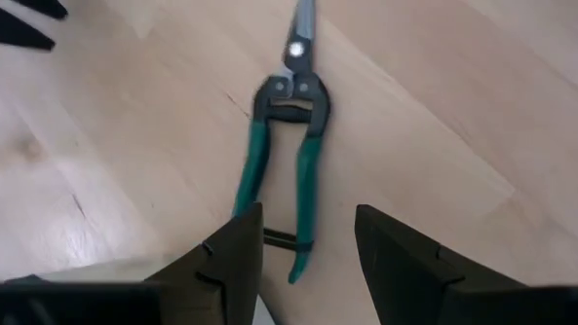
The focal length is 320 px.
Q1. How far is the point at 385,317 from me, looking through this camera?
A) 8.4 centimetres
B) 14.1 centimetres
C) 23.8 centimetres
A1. A

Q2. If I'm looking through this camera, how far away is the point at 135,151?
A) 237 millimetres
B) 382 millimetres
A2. A

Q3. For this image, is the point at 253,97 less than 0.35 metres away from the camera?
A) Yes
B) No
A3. A

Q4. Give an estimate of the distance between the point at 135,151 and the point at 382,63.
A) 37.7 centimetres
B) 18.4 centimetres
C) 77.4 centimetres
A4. B

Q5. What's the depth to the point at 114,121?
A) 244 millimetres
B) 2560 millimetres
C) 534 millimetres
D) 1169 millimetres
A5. A

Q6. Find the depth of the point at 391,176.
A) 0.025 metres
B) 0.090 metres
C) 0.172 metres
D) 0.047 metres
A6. C

